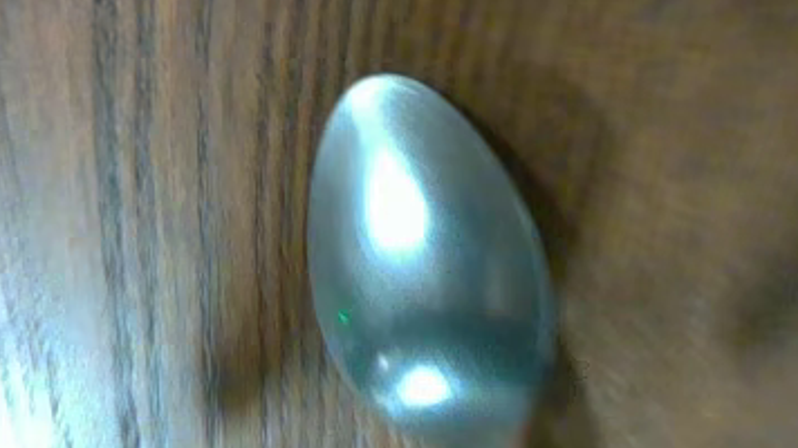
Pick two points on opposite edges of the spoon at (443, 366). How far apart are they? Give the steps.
Physical span ≈ 2.7 cm
Opposite edges: (351, 380), (551, 352)
Apparent span = √((551 − 351)² + (380 − 352)²) = 202 px
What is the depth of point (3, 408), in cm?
10.0
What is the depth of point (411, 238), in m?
0.09
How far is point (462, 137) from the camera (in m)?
0.09
